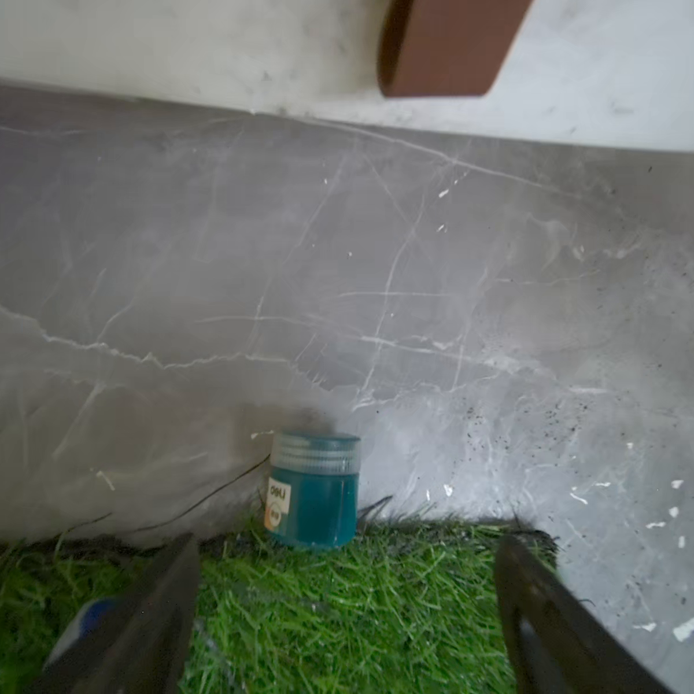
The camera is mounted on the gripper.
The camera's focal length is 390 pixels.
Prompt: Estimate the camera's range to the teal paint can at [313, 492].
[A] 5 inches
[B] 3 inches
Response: A

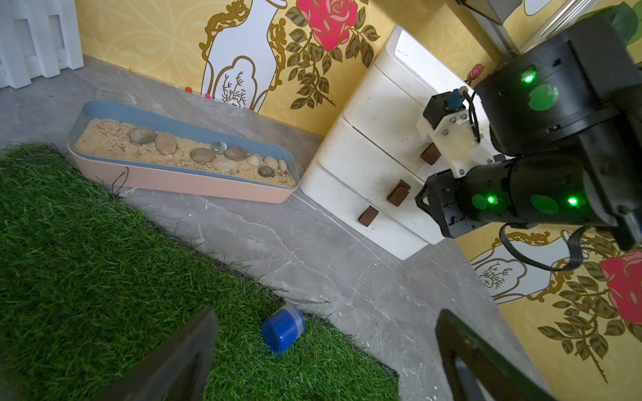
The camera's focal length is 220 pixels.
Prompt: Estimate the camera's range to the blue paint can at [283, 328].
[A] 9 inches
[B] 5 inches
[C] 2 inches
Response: A

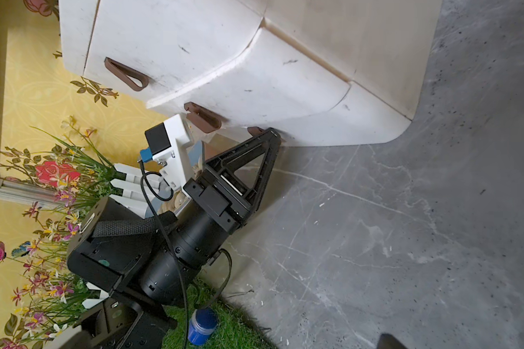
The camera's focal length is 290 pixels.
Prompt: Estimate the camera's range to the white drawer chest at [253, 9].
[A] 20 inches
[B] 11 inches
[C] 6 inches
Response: C

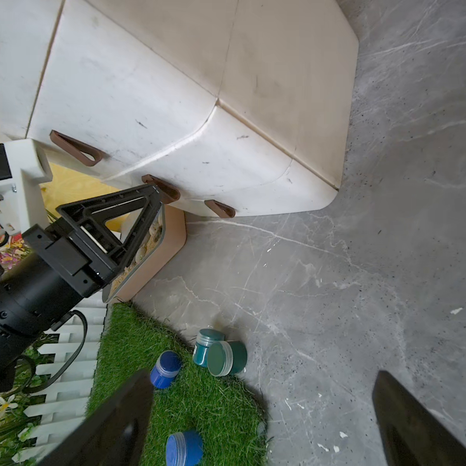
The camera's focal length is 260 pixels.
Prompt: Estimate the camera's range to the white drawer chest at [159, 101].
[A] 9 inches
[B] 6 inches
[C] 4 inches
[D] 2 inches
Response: B

